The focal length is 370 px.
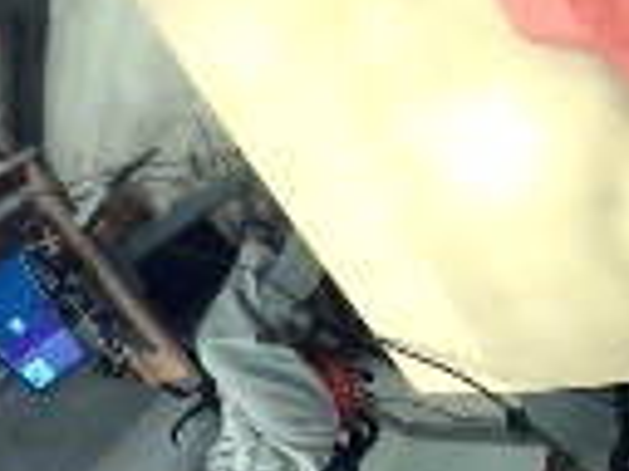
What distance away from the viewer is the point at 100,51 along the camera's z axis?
1877 millimetres

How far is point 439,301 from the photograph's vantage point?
36.4 centimetres

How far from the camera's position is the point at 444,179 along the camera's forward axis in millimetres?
289

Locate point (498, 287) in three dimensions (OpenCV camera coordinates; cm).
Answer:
(16.9, 4.7, 31.1)

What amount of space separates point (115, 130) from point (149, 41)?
864 millimetres

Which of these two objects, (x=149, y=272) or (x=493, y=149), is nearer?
(x=493, y=149)

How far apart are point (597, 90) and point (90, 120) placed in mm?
2950

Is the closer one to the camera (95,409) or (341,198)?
(341,198)

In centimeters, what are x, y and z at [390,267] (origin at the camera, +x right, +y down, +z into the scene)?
(8.0, 3.4, 37.9)

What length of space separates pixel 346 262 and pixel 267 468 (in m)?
0.93

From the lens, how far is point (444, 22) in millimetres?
222

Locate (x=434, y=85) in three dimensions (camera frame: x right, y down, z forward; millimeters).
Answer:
(88, -112, 252)

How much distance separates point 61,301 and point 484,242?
1.81 metres

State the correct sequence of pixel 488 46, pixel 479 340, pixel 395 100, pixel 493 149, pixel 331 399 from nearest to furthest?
pixel 488 46 → pixel 493 149 → pixel 395 100 → pixel 479 340 → pixel 331 399

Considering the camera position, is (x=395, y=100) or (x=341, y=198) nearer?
(x=395, y=100)

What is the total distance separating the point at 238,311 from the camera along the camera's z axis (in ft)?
3.22

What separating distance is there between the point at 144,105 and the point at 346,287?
1903 millimetres

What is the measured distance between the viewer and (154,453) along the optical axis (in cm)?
185.3

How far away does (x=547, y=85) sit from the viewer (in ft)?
0.67

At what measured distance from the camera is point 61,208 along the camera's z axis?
3.049 feet

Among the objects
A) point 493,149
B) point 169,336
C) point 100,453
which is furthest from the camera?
point 100,453

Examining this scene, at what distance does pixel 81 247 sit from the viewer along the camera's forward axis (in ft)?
3.06

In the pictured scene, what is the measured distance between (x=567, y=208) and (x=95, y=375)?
2.48 metres
